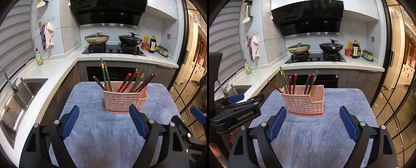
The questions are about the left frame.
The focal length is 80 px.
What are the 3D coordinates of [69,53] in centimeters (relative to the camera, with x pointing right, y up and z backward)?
(-40.8, 35.3, -82.8)

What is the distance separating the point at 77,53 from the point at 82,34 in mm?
490

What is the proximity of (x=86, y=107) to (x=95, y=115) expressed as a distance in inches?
2.70

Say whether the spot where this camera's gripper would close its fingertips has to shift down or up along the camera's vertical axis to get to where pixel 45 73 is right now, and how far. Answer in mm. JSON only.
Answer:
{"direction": "up", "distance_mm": 129}

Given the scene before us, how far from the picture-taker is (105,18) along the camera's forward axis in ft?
2.77

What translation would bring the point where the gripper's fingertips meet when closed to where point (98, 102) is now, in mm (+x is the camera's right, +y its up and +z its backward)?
(-31, -66, -292)

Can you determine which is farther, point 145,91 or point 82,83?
point 82,83

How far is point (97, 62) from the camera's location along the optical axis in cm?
82.2

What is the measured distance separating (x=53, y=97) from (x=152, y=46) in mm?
1284

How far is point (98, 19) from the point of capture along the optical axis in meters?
0.87

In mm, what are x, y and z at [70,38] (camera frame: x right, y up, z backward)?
(-414, 561, -804)

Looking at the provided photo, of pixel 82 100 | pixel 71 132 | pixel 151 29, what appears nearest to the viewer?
pixel 71 132

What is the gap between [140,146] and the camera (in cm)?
22.4

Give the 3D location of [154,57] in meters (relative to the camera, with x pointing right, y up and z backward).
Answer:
(0.643, 0.328, -0.813)

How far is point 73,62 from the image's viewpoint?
0.70m

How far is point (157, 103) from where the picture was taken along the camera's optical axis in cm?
38.3

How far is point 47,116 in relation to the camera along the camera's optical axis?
352 millimetres

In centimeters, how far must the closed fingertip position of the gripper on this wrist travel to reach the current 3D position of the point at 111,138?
23.9

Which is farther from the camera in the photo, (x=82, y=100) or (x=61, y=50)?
(x=61, y=50)

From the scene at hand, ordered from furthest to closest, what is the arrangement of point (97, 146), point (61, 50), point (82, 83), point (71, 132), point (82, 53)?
point (82, 53), point (61, 50), point (82, 83), point (71, 132), point (97, 146)

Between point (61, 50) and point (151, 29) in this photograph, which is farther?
point (151, 29)

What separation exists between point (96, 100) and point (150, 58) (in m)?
0.79

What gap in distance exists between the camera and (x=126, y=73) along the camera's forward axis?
897 mm

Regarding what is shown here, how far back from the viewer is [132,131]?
0.28 meters

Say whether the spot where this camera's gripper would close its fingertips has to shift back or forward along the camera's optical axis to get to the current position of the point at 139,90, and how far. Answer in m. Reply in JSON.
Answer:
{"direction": "forward", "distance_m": 0.135}

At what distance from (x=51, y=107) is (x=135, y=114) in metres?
0.50

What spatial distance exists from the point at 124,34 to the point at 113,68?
70.1cm
